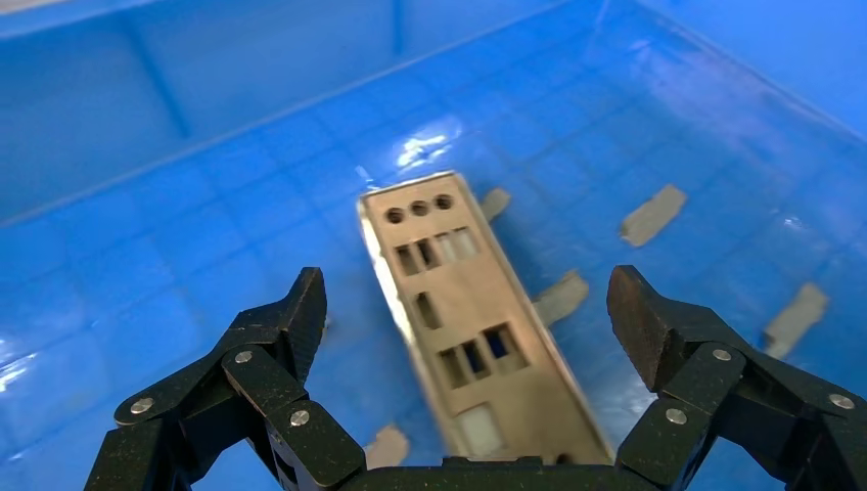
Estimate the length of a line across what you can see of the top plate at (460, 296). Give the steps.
True size ≈ 4.8 cm
Edge pixels: (415, 365), (532, 304)
Size in the image = √((532 − 415)² + (365 − 304)²) = 132 px
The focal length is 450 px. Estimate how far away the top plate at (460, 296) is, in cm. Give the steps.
Distance from the camera = focal length × true size / size in the image = 450 × 4.8 / 132 = 16.4 cm
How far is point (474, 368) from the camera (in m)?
0.155
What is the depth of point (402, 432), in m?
0.151
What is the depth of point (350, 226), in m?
0.194
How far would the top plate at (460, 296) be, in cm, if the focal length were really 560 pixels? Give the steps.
Distance from the camera = focal length × true size / size in the image = 560 × 4.8 / 132 = 20.4 cm
